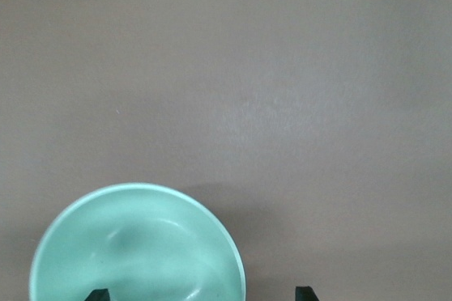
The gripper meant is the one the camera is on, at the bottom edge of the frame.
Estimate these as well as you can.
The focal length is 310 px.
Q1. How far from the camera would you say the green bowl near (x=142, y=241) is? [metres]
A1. It's about 0.231 m away.

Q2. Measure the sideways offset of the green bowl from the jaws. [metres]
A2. 0.049 m to the left to line up with the green bowl.

